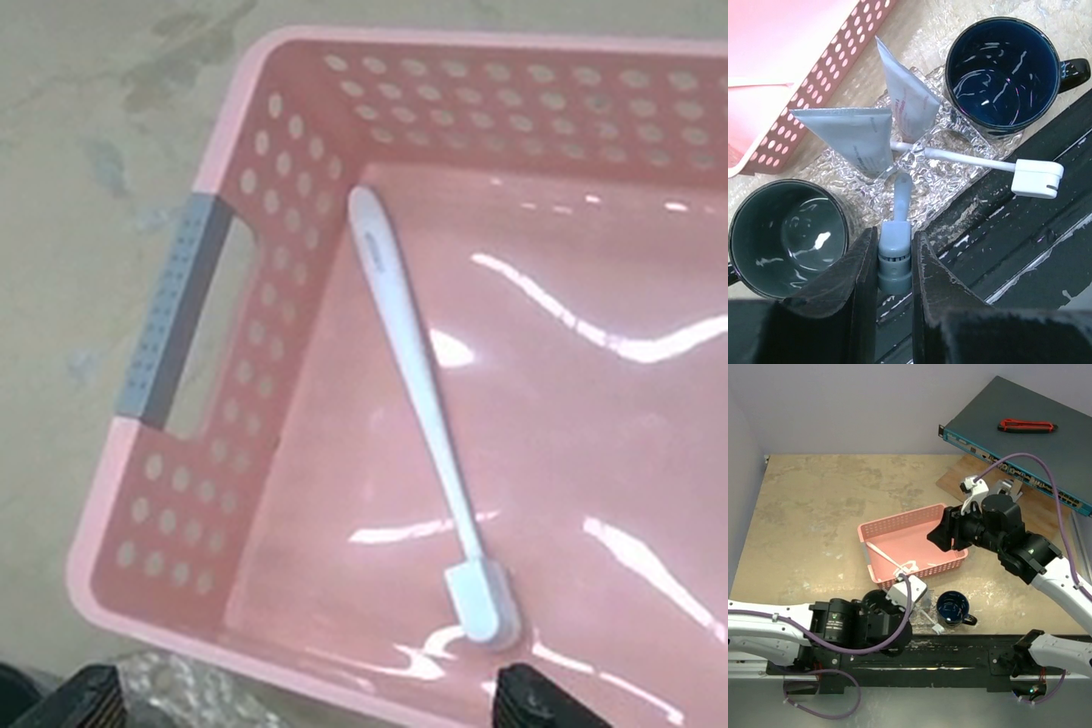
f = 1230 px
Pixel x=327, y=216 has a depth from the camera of 469 millimeters.
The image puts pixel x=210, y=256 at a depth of 411 millimeters.
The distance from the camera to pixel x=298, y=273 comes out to 458 millimeters.
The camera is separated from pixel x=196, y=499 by 421 millimeters.
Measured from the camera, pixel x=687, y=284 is 424 millimeters away.
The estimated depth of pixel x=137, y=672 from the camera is 456 millimeters.
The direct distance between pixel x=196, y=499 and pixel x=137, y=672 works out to 81 millimeters.
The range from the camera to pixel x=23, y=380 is 522 millimeters.
